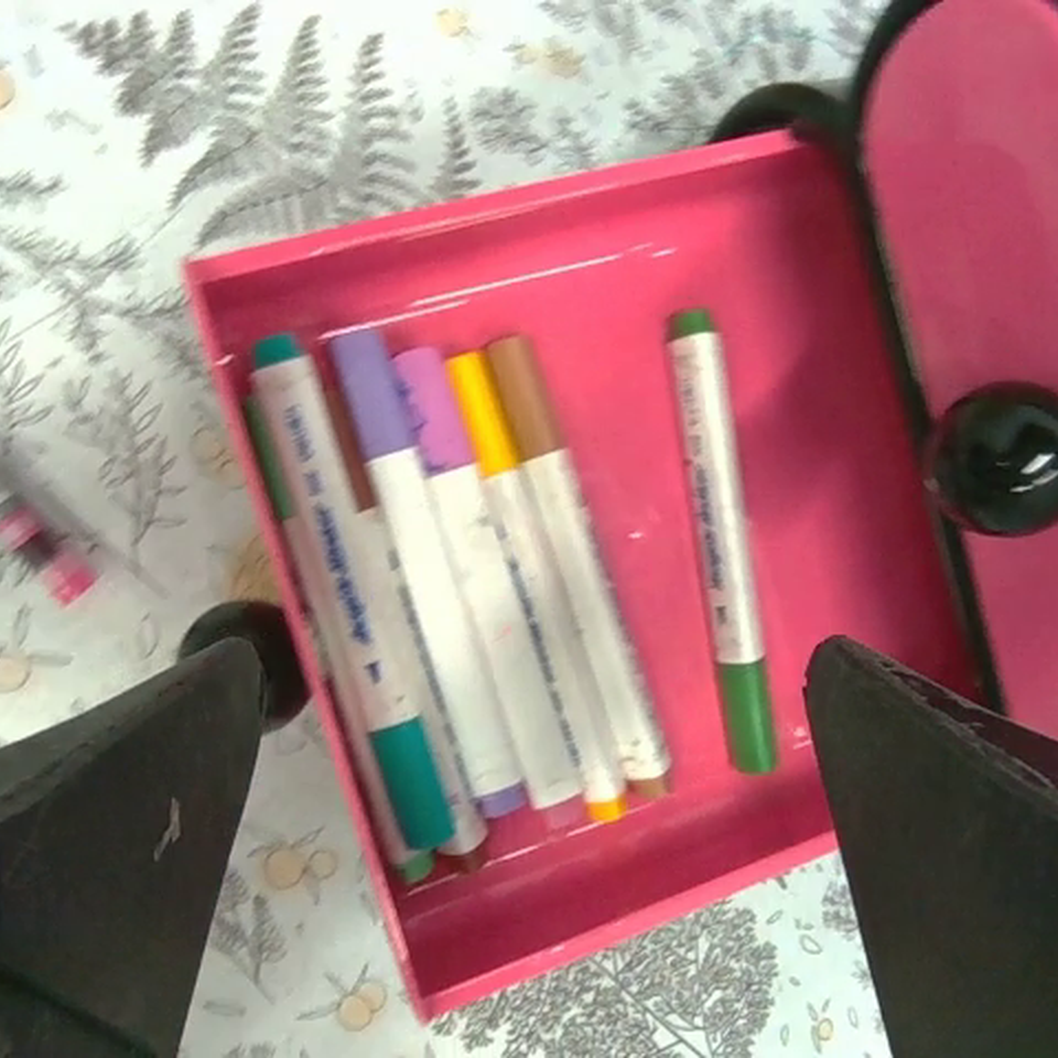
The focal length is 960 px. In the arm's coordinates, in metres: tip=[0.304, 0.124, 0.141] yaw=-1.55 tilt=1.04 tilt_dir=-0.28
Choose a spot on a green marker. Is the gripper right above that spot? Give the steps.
Green marker: at (695, 342)
Where the gripper would land: (382, 649)
Error right in the picture: about 0.076 m
Error up in the picture: about 0.077 m
Picture right, in the arm's axes = (cos(yaw), sin(yaw)) = (cos(-1.55), sin(-1.55)) = (0.021, -1.000)
Picture up, in the arm's axes = (-sin(yaw), cos(yaw)) = (1.000, 0.021)
Move = error right * picture right + error up * picture up = 0.076 * (0.021, -1.000) + 0.077 * (1.000, 0.021) = (0.079, -0.074) m
Target = tip + move = (0.304, 0.124) + (0.079, -0.074) = (0.383, 0.050) m
Length of the move = sqrt(0.079^2 + (-0.074)^2) = 0.108 m
Lined up (within 0.02 m)? 0.108 >= 0.02, so no
